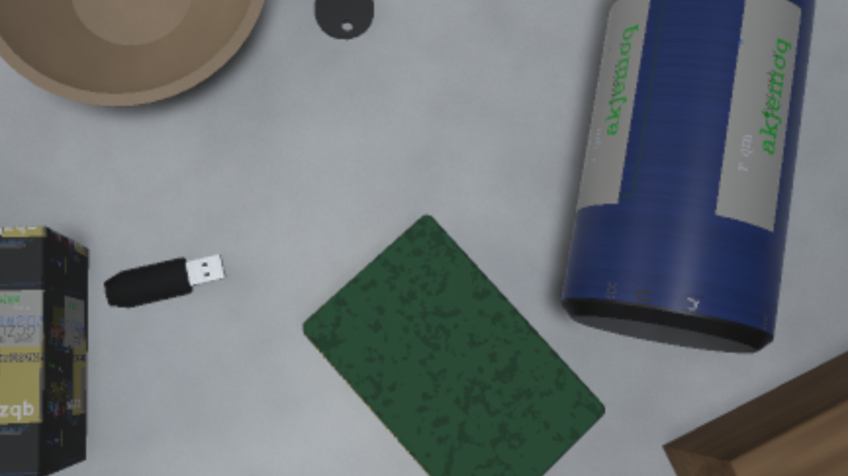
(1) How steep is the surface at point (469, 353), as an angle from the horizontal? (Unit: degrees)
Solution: 0
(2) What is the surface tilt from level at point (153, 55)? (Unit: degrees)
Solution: 40
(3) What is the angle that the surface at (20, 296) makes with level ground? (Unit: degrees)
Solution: 0
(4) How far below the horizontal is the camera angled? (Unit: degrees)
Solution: 80
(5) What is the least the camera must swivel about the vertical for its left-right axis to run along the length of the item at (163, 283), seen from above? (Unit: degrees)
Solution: 14
